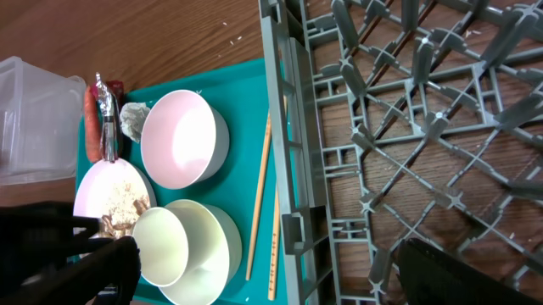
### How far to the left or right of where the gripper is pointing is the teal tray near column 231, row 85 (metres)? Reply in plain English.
The side offset from the fingertips to the teal tray near column 231, row 85 works out to 0.051 m left.

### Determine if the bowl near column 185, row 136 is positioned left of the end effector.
yes

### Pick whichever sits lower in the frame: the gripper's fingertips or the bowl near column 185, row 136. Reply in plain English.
In the frame, the gripper's fingertips appear lower than the bowl near column 185, row 136.

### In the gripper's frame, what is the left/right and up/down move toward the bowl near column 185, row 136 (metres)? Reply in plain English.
The in-plane displacement from the gripper axis to the bowl near column 185, row 136 amounts to 0.116 m left and 0.067 m down.

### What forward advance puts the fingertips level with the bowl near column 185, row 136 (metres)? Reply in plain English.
The fingertips would come level with the bowl near column 185, row 136 after a forward move of 0.277 m.

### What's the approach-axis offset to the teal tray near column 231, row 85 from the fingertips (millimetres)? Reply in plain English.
The forward distance from the fingertips along the tool axis to the teal tray near column 231, row 85 is 289 mm.

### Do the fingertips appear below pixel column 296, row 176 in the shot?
Yes.

